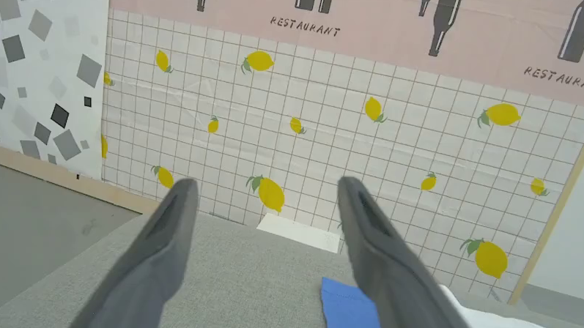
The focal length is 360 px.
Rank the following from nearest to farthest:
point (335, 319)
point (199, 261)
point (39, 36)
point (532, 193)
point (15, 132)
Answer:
point (335, 319) < point (199, 261) < point (532, 193) < point (39, 36) < point (15, 132)

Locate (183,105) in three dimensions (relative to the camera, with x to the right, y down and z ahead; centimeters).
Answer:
(-31.7, -17.3, 102.4)

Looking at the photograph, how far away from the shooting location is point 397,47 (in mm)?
883

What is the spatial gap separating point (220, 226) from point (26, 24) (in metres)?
1.044

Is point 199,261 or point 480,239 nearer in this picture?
point 199,261

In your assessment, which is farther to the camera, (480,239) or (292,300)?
(480,239)

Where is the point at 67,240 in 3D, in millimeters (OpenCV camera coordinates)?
(-644, 221, 968)

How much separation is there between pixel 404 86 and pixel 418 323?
2.893ft

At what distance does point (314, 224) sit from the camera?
104.8cm

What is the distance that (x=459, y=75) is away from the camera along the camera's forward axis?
2.873 ft

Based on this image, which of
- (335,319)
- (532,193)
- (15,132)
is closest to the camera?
(335,319)

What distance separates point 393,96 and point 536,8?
34.1 centimetres

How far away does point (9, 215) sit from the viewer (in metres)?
1.009

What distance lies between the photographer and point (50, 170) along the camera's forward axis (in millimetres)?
1195

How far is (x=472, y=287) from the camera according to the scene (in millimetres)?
1000

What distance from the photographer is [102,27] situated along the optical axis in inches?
39.31

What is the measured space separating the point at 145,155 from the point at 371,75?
27.91 inches

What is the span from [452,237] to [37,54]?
4.424 ft

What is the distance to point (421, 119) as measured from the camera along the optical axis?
917mm

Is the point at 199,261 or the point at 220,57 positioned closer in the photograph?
the point at 199,261

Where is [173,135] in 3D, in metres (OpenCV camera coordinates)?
(-0.359, -0.089, 1.058)

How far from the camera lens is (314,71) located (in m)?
0.931

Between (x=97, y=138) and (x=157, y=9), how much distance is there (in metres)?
0.461
